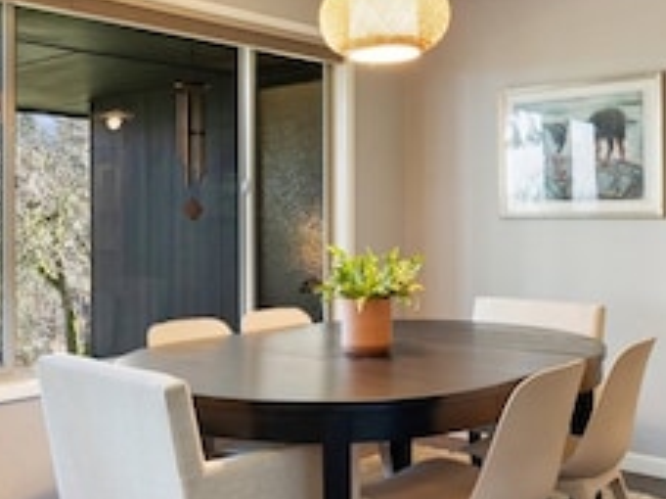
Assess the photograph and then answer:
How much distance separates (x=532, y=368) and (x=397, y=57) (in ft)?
3.42

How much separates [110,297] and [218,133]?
976 mm

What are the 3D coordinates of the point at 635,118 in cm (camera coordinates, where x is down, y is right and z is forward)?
(-61, 138, 396)

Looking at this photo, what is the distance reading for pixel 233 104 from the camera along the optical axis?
4.08 m

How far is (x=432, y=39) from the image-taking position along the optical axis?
258 centimetres

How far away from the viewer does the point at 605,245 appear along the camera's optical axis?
4.10 metres

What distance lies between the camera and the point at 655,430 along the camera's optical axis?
3.98 m

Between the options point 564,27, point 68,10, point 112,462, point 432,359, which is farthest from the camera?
point 564,27

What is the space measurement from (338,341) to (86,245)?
1316 mm

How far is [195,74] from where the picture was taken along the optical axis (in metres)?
3.96

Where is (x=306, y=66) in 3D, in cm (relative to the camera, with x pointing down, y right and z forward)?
(-96, -15, 436)

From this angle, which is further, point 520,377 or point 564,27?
point 564,27

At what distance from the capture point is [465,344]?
8.93 ft

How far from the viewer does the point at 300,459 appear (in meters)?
1.97

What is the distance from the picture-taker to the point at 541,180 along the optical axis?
427 centimetres

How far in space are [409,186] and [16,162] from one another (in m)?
2.35

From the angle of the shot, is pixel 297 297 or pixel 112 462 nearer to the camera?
pixel 112 462

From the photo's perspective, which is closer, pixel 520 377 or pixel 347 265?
pixel 520 377

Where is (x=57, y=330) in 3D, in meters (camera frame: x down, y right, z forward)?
(0.32, -1.12, 3.37)

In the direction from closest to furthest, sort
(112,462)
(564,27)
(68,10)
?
(112,462)
(68,10)
(564,27)

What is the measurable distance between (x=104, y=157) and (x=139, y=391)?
208 cm

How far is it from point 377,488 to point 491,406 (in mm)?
404

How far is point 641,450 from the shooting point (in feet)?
13.2
